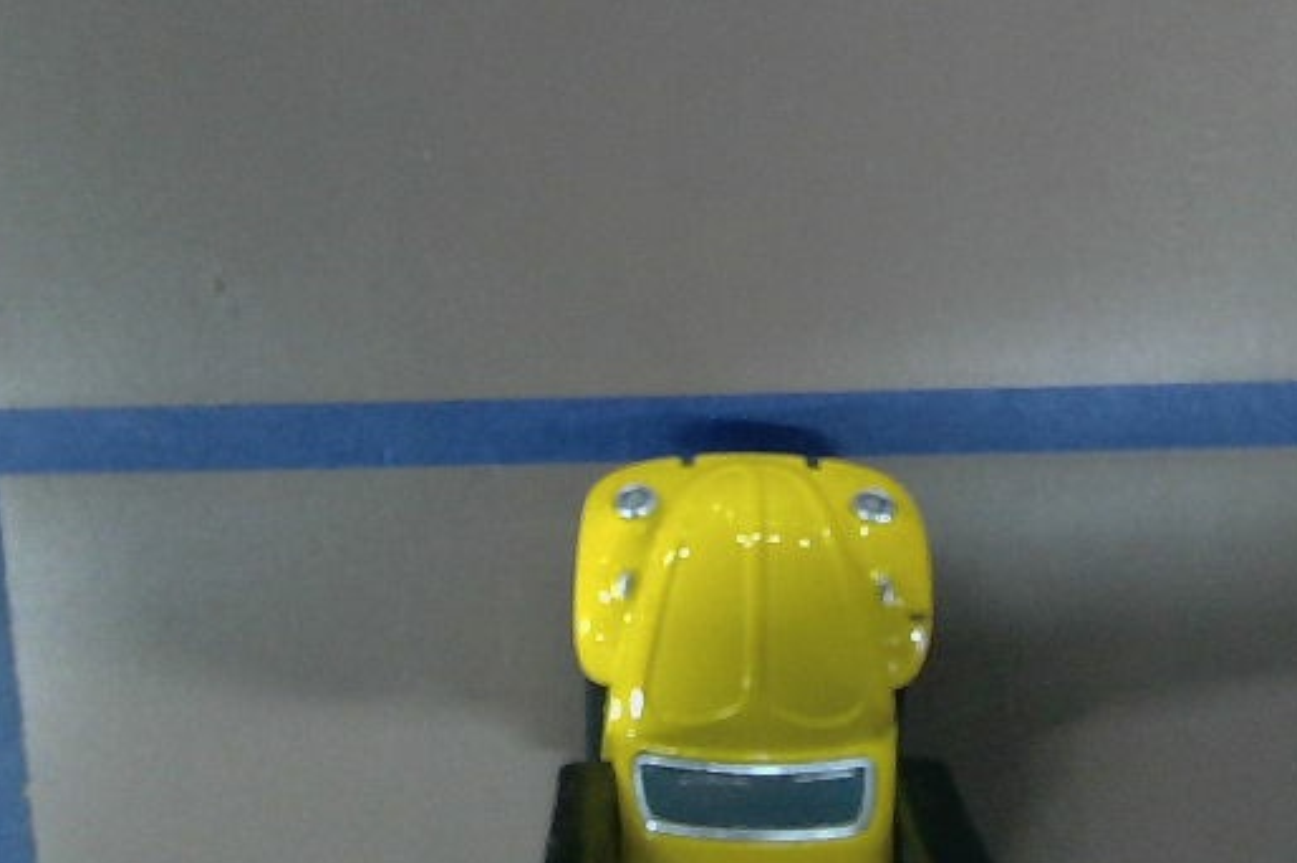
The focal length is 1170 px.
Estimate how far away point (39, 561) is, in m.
0.18
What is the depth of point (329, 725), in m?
0.19
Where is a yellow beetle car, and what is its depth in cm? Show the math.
Position in the image: (753, 586)
Opposite edges: (604, 729), (894, 729)
Size in pixels = 894 − 604 = 290 px
Actual size ≈ 3.7 cm
Distance = focal length × actual size / size in pixels = 1170 × 3.7 / 290 = 14.9 cm
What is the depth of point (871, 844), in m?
0.14
